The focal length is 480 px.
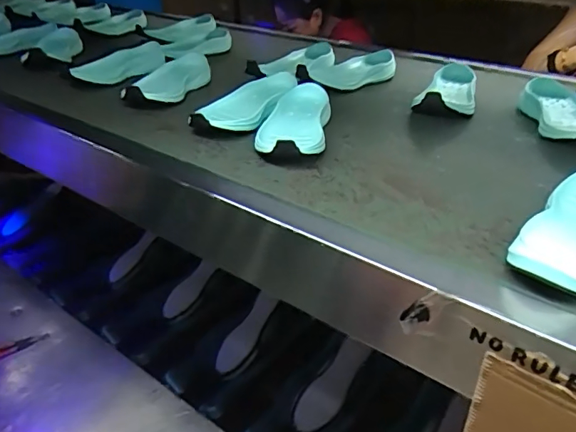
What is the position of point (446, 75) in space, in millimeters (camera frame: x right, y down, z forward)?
(275, -244, 828)

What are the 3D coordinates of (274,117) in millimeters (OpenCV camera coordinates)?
(-19, -138, 673)

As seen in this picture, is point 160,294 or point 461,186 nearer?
point 461,186

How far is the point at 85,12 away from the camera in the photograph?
1.352m

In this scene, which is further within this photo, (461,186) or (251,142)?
(251,142)

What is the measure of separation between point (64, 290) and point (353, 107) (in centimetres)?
78.9

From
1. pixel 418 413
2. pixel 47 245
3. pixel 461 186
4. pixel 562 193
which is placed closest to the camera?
pixel 562 193

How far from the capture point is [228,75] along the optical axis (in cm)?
85.7

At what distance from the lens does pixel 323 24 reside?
5.459 feet

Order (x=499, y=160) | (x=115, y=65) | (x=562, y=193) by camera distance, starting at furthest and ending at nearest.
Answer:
(x=115, y=65), (x=499, y=160), (x=562, y=193)

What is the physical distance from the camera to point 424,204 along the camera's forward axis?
0.503 m

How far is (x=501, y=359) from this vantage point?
36.1 centimetres

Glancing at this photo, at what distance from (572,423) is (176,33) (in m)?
1.154

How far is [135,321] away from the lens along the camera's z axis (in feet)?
3.272

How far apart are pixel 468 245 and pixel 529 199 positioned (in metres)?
0.134

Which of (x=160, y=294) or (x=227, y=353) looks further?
(x=160, y=294)

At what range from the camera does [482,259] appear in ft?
1.392

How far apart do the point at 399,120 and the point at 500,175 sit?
0.671 ft

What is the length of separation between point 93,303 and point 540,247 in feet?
3.051

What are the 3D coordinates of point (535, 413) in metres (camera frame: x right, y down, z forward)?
(0.185, 0.147, 0.356)

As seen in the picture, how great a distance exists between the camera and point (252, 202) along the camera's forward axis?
1.604 ft

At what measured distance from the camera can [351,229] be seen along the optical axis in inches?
17.83

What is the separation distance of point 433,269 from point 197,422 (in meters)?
0.503
